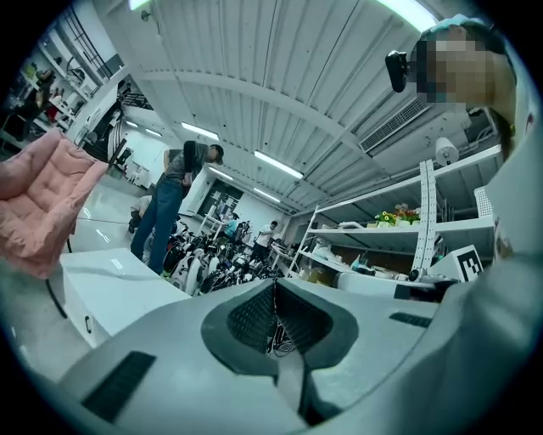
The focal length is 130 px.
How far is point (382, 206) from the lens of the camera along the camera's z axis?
123.5 centimetres

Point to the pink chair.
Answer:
[38,200]

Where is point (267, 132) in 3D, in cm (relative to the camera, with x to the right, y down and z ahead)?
(-7.8, -177.1, 244.4)

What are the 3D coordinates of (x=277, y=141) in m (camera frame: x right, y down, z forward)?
(0.125, -1.638, 2.605)

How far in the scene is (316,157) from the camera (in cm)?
249.2

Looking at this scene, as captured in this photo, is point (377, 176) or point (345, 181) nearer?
point (377, 176)

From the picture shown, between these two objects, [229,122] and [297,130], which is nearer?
[297,130]

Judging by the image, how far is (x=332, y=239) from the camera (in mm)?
1964

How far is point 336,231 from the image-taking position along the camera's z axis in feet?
4.96

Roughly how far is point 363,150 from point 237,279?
232.6 centimetres

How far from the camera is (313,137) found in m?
2.04

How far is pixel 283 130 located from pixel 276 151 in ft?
2.53

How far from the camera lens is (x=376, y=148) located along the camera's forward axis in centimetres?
134.3

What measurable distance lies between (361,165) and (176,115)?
5.07m

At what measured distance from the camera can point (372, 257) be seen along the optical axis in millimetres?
1360

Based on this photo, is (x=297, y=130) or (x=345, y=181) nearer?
(x=297, y=130)

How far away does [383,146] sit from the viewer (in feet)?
4.09

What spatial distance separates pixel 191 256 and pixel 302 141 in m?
2.61
